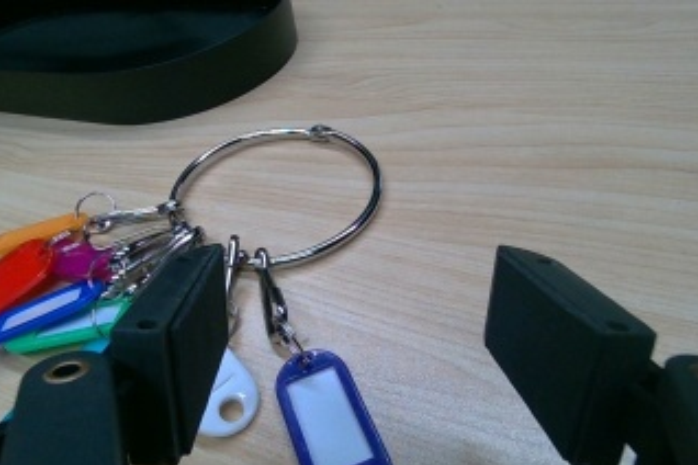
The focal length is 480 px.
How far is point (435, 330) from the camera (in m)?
0.14
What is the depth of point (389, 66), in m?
0.26
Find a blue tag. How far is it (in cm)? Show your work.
Location: (345, 461)
Endpoints: (297, 451), (371, 424)
Apparent size = sqrt((371 - 297)**2 + (451 - 424)**2) = 79 px
True size ~ 2.0 cm
Depth = focal length * true size / apparent size = 480 * 2.0 / 79 = 12.2 cm
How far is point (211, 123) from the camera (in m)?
0.24
